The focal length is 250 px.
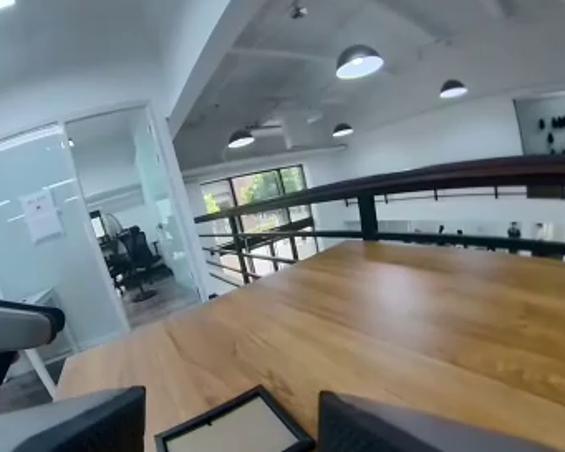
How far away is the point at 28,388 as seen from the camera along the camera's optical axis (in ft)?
3.877

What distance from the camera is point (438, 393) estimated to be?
0.231m

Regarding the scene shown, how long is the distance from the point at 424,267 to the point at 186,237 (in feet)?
7.791

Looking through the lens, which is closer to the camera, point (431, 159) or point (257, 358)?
point (257, 358)

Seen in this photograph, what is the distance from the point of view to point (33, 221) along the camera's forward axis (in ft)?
5.363

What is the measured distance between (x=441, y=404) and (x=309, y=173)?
6.293 meters

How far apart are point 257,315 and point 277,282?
181 millimetres

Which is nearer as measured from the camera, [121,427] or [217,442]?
[121,427]

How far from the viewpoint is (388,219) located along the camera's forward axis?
5.854 metres

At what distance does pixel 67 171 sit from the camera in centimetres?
186.0

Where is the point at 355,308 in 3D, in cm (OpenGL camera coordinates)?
(14.1, -15.1, -45.6)

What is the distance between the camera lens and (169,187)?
2453 mm

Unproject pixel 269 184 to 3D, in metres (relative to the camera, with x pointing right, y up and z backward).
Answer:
(-0.302, 0.995, -6.075)

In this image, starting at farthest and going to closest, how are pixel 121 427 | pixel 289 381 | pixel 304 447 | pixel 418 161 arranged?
pixel 418 161
pixel 289 381
pixel 304 447
pixel 121 427

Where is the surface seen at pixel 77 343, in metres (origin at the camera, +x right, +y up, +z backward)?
(-2.035, -1.137, -1.772)

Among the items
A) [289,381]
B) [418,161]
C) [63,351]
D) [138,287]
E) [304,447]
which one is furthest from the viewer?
[418,161]

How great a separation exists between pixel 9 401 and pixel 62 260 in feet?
4.703

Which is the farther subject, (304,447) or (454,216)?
(454,216)

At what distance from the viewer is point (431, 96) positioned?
4.484 metres

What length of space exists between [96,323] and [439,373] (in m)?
2.757

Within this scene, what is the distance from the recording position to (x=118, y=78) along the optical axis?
82.27 inches

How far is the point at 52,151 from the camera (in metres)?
1.770

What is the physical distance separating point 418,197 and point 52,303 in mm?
6313
